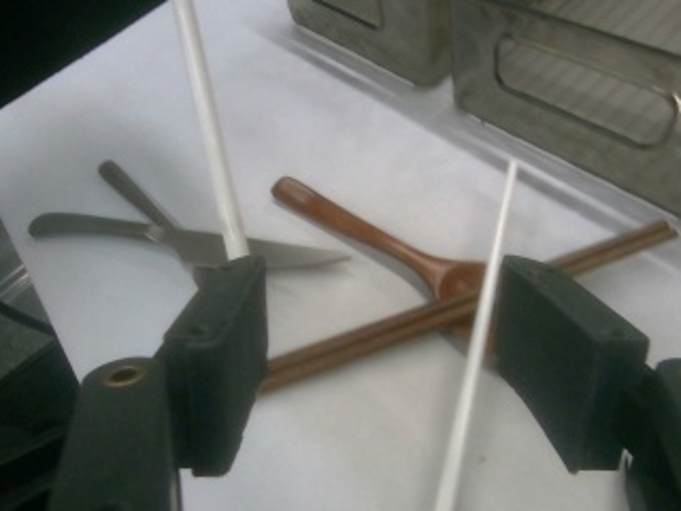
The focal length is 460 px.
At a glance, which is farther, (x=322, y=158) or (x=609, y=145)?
(x=322, y=158)

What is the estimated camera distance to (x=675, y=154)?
18.8cm

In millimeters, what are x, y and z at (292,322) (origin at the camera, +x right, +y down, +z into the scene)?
(-24, 34, 232)

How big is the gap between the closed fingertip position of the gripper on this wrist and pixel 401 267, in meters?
0.123

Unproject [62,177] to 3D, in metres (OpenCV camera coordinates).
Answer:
(-0.203, -0.057, 0.336)

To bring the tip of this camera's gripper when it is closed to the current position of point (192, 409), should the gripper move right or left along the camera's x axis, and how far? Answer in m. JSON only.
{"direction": "left", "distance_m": 0.031}

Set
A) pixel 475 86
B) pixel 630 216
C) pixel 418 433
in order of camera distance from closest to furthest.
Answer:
pixel 418 433, pixel 630 216, pixel 475 86

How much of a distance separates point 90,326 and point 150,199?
0.090 metres

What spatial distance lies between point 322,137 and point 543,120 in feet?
0.428

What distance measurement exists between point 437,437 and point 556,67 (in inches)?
6.57

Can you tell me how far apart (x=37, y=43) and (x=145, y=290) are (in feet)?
3.569

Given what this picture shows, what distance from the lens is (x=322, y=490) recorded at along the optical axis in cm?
18.9

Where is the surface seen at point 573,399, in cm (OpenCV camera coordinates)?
(3.7, 2.3, 7.4)

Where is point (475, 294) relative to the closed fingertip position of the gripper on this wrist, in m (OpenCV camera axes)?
(0.049, 0.010, 0.087)

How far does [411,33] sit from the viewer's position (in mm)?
264

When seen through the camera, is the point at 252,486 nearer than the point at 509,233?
Yes

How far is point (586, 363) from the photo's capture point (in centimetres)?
7.0

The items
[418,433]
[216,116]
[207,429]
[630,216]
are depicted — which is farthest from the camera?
[216,116]

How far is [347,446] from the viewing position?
195 millimetres

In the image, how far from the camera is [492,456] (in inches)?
7.10

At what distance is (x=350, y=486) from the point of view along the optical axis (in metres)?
0.187

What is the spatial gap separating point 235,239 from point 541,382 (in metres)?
0.197

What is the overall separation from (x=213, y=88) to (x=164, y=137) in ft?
0.177

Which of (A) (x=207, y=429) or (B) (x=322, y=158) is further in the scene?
(B) (x=322, y=158)

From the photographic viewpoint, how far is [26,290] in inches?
47.81

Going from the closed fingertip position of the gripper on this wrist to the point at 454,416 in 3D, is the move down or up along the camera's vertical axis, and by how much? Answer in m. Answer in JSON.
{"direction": "down", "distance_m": 0.060}

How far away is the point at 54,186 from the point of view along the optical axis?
13.15 inches
